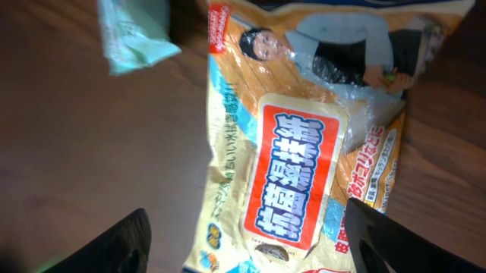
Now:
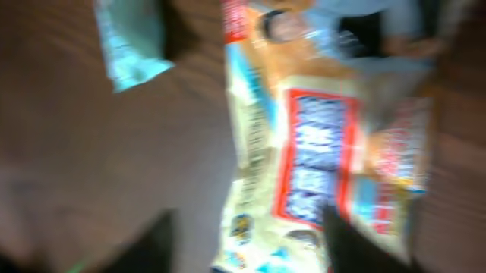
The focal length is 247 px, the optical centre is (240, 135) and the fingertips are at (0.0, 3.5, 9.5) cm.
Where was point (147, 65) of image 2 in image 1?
[150, 47]
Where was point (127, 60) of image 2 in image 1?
[128, 39]
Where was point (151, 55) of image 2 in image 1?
[155, 36]
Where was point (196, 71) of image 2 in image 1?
[204, 59]
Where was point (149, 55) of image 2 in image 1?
[152, 36]
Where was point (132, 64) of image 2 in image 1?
[133, 43]
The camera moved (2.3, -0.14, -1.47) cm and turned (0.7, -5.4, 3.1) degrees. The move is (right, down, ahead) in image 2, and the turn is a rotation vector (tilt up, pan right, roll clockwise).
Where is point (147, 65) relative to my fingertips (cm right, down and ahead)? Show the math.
In image 1: (150, 47)
Lens distortion: small
With the camera's turn undone = (150, 47) rotated by (-0.7, 5.4, -3.1) degrees = (172, 57)
Shift in x = 172 - 147 = 25 px
Pixels from centre = 172 - 240 = -68 px
Depth = (focal length · move right - pixels from centre · move ahead) / shift = (247 · 2.3 - (-68) · (-1.47)) / 25 = (568.1 - 99.96) / 25 = 468.14 / 25 = 18.7 cm
Right of the camera = (x - centre x) · depth / focal length = (147 - 240) · 18.7 / 247 = -7.0 cm
Down from the camera = (y - centre y) · depth / focal length = (65 - 135) · 18.7 / 247 = -5.3 cm
Offset = (right, down, depth) - fingertips = (-7.0, -5.3, 18.7) - (0.0, 3.5, 9.5) = (-7.0, -8.8, 9.2) cm
Between the fingers? no
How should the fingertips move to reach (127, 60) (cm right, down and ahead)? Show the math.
In image 1: (128, 39)
Lens distortion: small
With the camera's turn undone = (128, 39) rotated by (-0.7, 5.4, -3.1) degrees = (151, 51)
Shift in x = 151 - 127 = 24 px
Pixels from centre = 151 - 240 = -89 px
Depth = (focal length · move right - pixels from centre · move ahead) / shift = (247 · 2.3 - (-89) · (-1.47)) / 24 = (568.1 - 130.83) / 24 = 437.27 / 24 = 18.2 cm
Right of the camera = (x - centre x) · depth / focal length = (127 - 240) · 18.2 / 247 = -8.3 cm
Down from the camera = (y - centre y) · depth / focal length = (60 - 135) · 18.2 / 247 = -5.5 cm
Offset = (right, down, depth) - fingertips = (-8.3, -5.5, 18.2) - (0.0, 3.5, 9.5) = (-8.3, -9.0, 8.7) cm
Between the fingers? no
